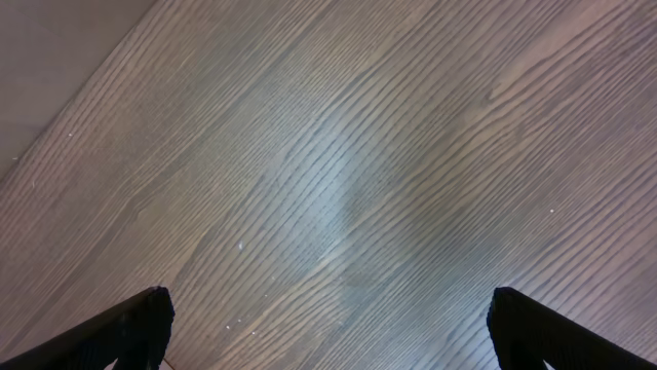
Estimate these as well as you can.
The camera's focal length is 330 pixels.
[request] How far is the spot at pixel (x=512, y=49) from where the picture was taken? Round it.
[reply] 37 cm
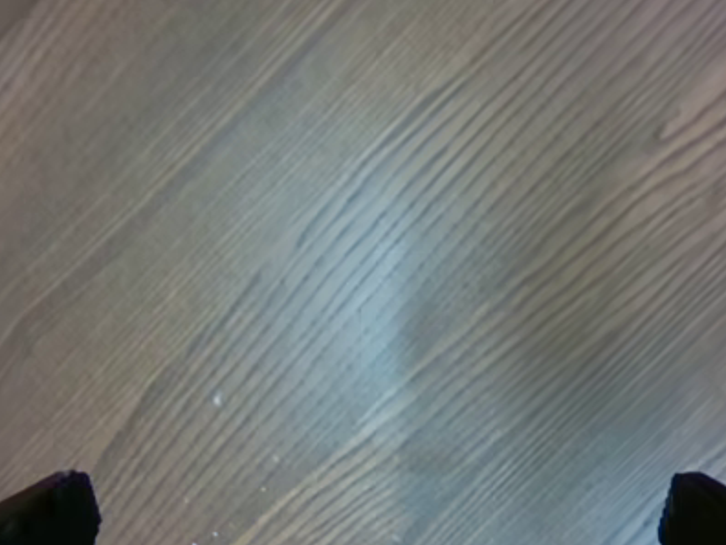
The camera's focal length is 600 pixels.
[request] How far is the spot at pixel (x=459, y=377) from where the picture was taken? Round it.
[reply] 39 cm
